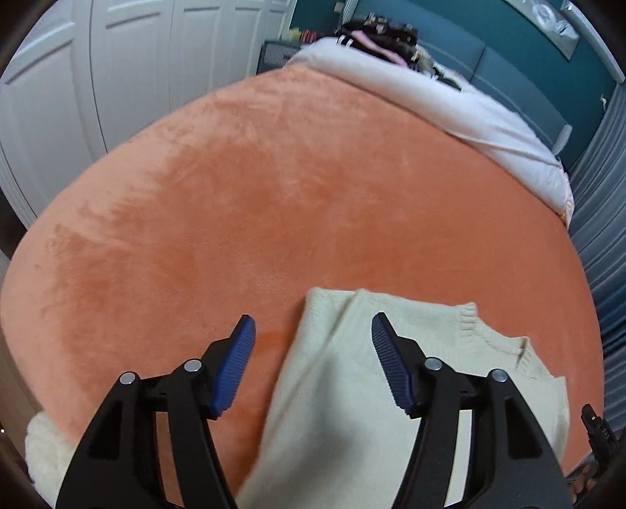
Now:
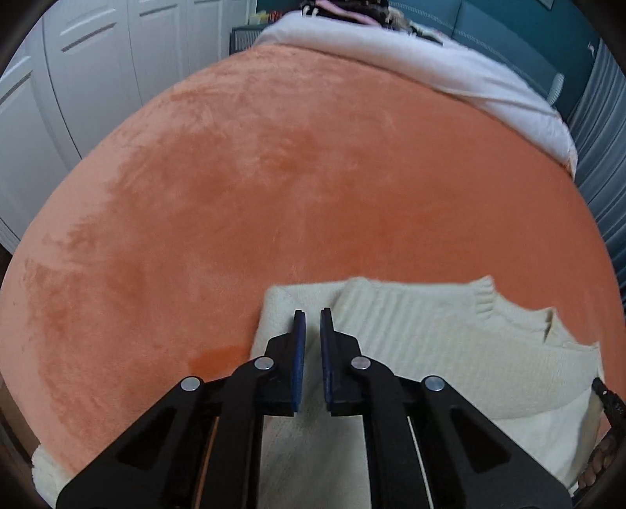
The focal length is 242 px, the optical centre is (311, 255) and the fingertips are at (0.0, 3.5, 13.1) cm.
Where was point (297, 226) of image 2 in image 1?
[329, 244]
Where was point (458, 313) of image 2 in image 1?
[445, 329]
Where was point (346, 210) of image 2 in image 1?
[367, 236]
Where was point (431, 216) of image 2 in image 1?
[433, 250]
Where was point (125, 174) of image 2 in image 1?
[174, 169]
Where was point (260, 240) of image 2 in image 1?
[299, 251]
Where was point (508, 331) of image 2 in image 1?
[486, 350]
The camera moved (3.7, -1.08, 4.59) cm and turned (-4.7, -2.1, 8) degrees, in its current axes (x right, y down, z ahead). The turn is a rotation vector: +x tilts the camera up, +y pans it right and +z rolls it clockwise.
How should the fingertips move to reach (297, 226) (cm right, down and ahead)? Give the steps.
In image 1: (329, 244)
Lens distortion: small
Corrected for the turn = (329, 244) rotated by (4.7, 2.1, -8) degrees = (335, 221)
Parallax in x = 335 - 297 = 38 px
Pixels from centre = 335 - 311 = 24 px
Depth = (focal length * move right - pixels from centre * move ahead) / parallax = (242 * 3.7 - 24 * 4.59) / 38 = (895.4 - 110.16) / 38 = 785.24 / 38 = 20.7 cm
Right of the camera = (x - centre x) * depth / focal length = (297 - 311) * 20.7 / 242 = -1.2 cm
Down from the camera = (y - centre y) * depth / focal length = (226 - 255) * 20.7 / 242 = -2.5 cm
From the fingertips = (right, down, depth) - fingertips = (-1.2, -2.5, 20.7) - (0.0, 3.5, 13.1) = (-1.2, -6.0, 7.6) cm
Is that point where the fingertips would close? no
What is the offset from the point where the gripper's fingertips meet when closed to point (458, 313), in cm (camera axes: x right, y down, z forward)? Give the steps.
In image 1: (445, 329)
Lens distortion: large, but it has little effect on this depth
Corrected for the turn = (445, 329) rotated by (4.7, 2.1, -8) degrees = (462, 289)
Parallax in y = 289 - 313 = -24 px
Pixels from centre = 289 - 255 = 34 px
Depth = (focal length * move down - pixels from centre * move ahead) / parallax = (242 * (-1.08) - 34 * 4.59) / (-24) = (-261.36 - 156.06) / (-24) = -417.42 / (-24) = 17.4 cm
Right of the camera ~ 12.5 cm
Down from the camera ~ 5.0 cm
From the fingertips = (right, down, depth) - fingertips = (12.5, 5.0, 17.4) - (0.0, 3.5, 13.1) = (12.5, 1.5, 4.3) cm
Is that point where the fingertips would close? no
